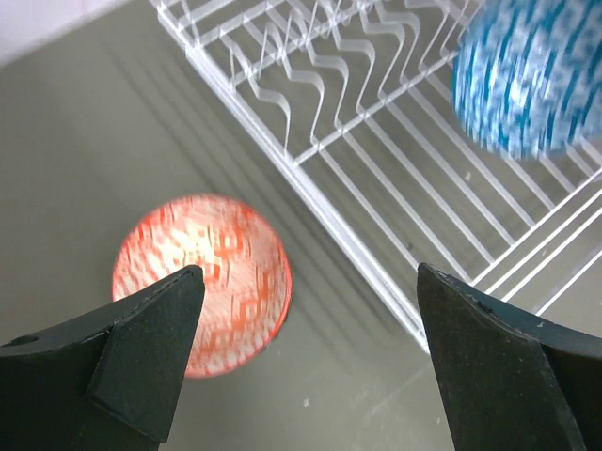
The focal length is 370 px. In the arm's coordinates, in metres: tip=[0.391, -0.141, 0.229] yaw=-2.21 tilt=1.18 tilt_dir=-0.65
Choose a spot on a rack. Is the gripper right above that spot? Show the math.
Rack: at (320, 179)
Where the gripper would land: (305, 313)
Offset right in the image: about 0.014 m
Offset up in the image: about 0.132 m
Image right, in the arm's axes = (cos(yaw), sin(yaw)) = (cos(-2.21), sin(-2.21)) = (-0.597, -0.803)
Image up, in the arm's axes = (-sin(yaw), cos(yaw)) = (0.803, -0.597)
Move = offset right * image right + offset up * image up = 0.014 * (-0.597, -0.803) + 0.132 * (0.803, -0.597) = (0.098, -0.090) m
Goal = tip + move = (0.391, -0.141) + (0.098, -0.090) = (0.489, -0.231) m
Distance to move = sqrt(0.098^2 + (-0.090)^2) = 0.133 m
Lined up (within 0.02 m)? 0.133 >= 0.02, so no
